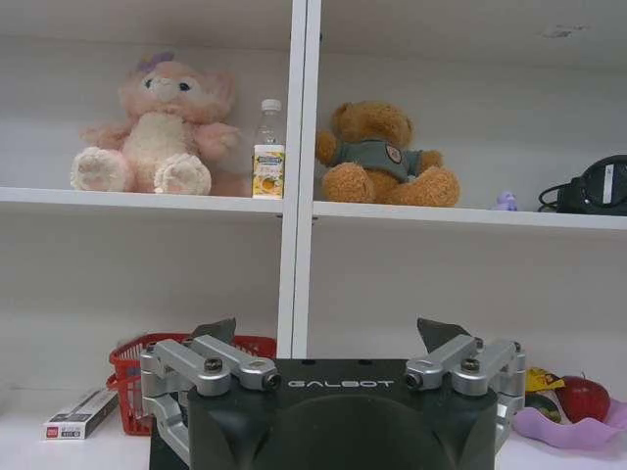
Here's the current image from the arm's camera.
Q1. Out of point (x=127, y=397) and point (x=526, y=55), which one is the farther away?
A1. I'd go with point (x=526, y=55).

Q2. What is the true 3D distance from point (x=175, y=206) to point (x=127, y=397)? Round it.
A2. It comes to 29 centimetres.

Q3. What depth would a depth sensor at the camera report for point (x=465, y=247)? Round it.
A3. The camera is 75 centimetres from point (x=465, y=247).

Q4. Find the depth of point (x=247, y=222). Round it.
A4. The camera is 68 centimetres from point (x=247, y=222).

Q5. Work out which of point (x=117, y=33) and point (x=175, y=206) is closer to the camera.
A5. It's point (x=175, y=206).

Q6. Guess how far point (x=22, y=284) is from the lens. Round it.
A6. The camera is 72 centimetres from point (x=22, y=284).

